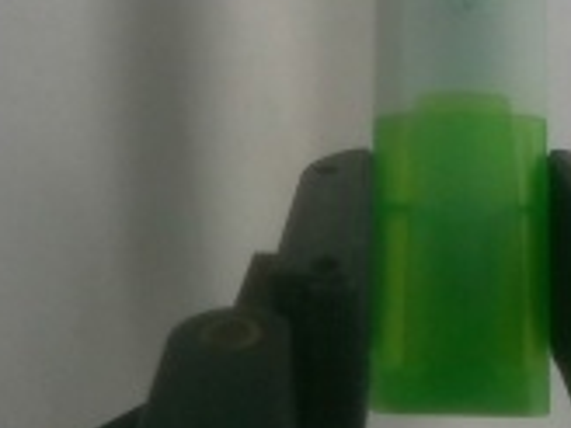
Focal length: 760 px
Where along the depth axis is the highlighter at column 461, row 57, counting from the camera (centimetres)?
8.7 centimetres

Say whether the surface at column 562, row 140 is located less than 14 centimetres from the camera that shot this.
nope

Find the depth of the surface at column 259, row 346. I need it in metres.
0.066 metres

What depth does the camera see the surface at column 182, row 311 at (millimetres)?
136 millimetres

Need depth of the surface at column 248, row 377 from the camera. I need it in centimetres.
6.3 centimetres

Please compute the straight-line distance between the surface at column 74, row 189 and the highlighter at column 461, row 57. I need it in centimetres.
6.8 centimetres

